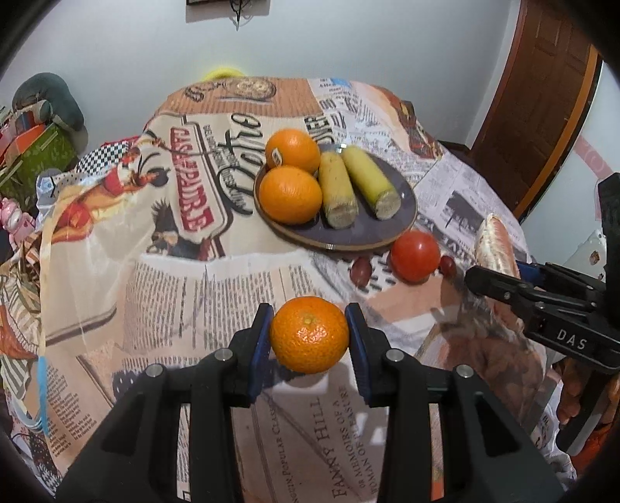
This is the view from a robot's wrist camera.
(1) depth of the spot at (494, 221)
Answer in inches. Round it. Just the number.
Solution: 6
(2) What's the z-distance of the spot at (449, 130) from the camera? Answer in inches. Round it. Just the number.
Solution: 64
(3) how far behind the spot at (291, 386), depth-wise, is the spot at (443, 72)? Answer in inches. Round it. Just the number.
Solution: 40
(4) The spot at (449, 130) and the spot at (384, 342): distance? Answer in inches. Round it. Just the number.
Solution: 88
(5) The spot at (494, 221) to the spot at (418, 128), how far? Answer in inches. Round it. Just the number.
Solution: 17
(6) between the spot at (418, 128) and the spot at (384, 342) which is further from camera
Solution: spot at (418, 128)
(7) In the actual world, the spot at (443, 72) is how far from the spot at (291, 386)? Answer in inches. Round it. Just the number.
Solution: 77
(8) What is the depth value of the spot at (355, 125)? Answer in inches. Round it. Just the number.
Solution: 17
